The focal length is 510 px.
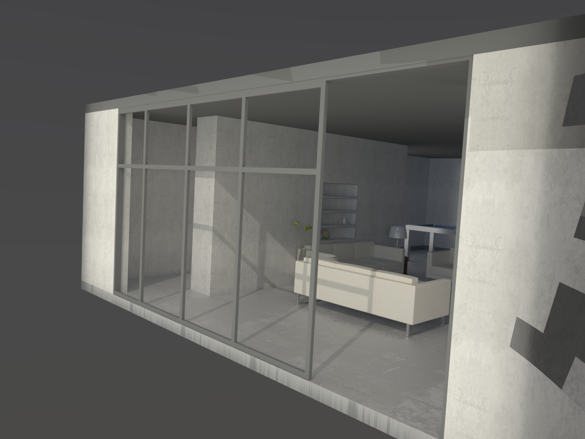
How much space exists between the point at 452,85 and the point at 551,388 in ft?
7.88

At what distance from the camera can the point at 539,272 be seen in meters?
2.89

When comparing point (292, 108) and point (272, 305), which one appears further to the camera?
point (272, 305)

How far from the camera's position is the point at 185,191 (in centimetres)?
557

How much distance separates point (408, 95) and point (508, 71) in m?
1.67

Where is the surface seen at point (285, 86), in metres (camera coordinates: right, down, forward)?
(-0.06, -1.15, 4.39)

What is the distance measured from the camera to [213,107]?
6115 millimetres

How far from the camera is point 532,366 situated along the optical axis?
2.93m

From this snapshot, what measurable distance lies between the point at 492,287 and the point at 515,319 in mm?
226

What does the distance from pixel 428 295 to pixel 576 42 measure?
351 cm

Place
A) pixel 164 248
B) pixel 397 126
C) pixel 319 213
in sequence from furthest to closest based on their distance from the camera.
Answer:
pixel 164 248 → pixel 397 126 → pixel 319 213

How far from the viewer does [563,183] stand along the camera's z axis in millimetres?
2795

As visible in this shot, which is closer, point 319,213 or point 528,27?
point 528,27

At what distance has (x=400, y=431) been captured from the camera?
11.8 feet

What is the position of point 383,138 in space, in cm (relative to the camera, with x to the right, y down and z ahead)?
(158, -142, 882)

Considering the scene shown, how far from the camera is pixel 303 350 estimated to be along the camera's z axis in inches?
197

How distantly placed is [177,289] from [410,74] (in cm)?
489

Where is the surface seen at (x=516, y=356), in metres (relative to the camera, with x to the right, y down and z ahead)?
(1.32, 0.81, 2.99)

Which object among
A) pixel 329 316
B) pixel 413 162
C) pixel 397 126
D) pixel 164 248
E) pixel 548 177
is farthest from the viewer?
pixel 413 162

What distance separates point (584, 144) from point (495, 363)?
1374 millimetres

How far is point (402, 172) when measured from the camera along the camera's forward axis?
1009 centimetres

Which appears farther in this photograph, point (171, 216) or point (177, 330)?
point (171, 216)

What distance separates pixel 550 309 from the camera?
285 centimetres
